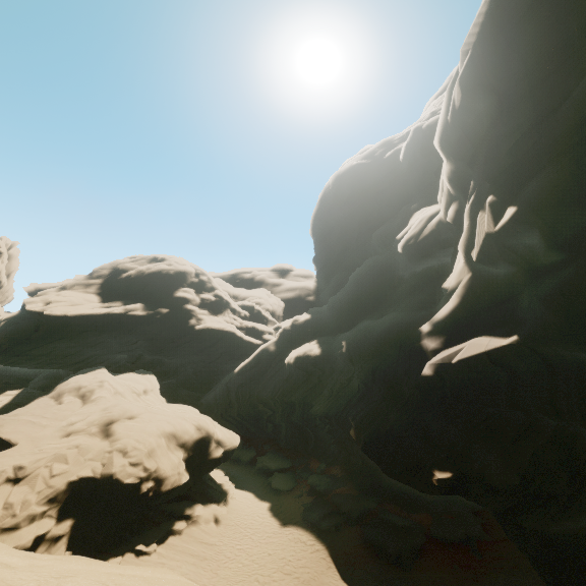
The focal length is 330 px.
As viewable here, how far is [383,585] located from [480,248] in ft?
66.1

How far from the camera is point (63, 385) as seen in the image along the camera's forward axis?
1126 inches

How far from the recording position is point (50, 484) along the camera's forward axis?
1826 centimetres

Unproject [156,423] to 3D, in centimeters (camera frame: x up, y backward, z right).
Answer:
(-961, -2404, -1007)

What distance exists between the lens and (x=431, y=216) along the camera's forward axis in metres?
30.5

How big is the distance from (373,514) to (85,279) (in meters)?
41.2

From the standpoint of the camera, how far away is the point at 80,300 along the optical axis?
123 feet

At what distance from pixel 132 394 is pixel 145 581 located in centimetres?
2907

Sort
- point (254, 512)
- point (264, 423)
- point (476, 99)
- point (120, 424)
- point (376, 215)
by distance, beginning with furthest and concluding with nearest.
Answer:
1. point (376, 215)
2. point (264, 423)
3. point (254, 512)
4. point (120, 424)
5. point (476, 99)

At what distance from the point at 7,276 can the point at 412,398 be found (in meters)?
88.1

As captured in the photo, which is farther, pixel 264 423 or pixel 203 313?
pixel 203 313

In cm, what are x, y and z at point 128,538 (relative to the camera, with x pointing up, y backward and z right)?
(-1416, -1891, -947)

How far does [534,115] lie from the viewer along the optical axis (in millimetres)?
15226

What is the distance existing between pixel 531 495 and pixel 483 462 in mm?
2076

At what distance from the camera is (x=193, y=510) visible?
74.9 ft

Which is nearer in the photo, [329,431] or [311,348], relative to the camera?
[329,431]

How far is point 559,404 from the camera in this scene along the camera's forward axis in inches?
583

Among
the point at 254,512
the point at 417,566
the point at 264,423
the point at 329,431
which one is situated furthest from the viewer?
the point at 264,423

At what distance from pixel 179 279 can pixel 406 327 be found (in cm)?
3373

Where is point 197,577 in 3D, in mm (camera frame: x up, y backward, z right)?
(-15536, -17969, -5194)

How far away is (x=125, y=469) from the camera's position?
1993 cm

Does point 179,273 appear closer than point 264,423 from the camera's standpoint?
No

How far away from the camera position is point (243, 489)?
100 ft
